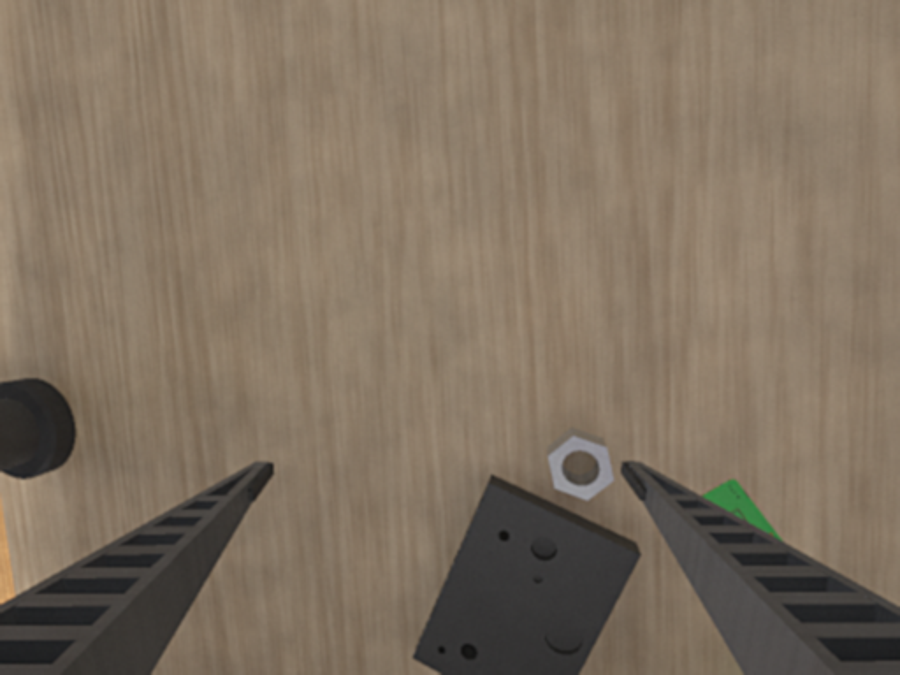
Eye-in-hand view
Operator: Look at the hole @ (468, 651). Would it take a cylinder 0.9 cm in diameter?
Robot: Yes
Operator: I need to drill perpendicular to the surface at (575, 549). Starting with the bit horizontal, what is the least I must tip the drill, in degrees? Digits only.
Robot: 90
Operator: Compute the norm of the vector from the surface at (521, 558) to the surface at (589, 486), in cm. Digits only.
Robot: 7.3
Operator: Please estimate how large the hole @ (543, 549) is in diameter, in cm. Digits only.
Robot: 1.8
